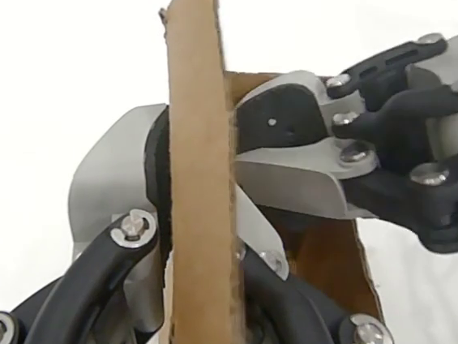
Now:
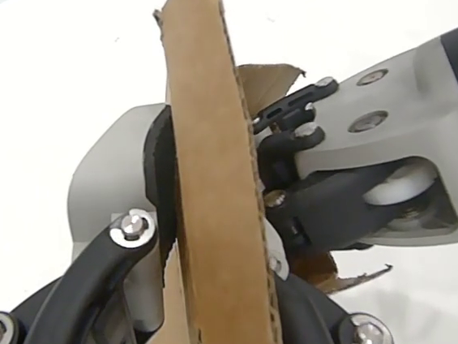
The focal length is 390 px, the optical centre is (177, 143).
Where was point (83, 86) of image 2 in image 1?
[88, 48]
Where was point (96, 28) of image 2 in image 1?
out of view
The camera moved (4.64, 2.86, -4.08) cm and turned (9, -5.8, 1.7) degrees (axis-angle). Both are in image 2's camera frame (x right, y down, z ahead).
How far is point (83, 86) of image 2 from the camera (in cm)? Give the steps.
In image 1: (88, 48)
Lens distortion: small
Corrected for the turn = (88, 48) rotated by (-9, 5.8, -1.7) degrees = (129, 114)
Shift in x = 129 − 83 = 46 px
Pixels from centre = 129 − 177 = -48 px
Depth = (focal length × move right − pixels from centre × move ahead) / shift = (390 × 4.64 − (-48) × (-4.08)) / 46 = (1809.6 − 195.84) / 46 = 1613.76 / 46 = 35.1 cm
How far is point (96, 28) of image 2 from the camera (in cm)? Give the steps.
In image 1: out of view, so can't triangulate
Estimated depth ≈ 40.2 cm
